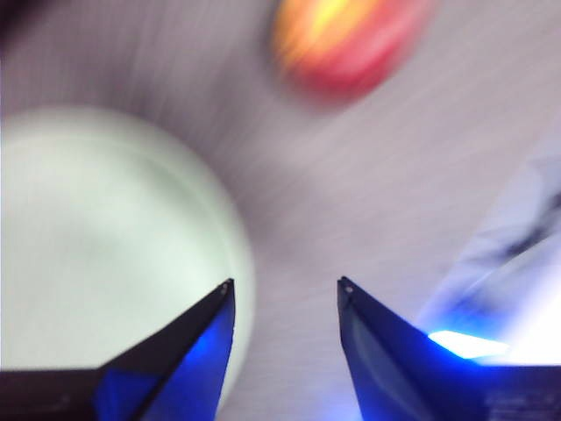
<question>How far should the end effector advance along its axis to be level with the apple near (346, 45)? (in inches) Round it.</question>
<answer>about 5 inches</answer>
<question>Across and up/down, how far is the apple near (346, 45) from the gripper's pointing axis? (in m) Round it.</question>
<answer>0.03 metres right; 0.08 metres up</answer>
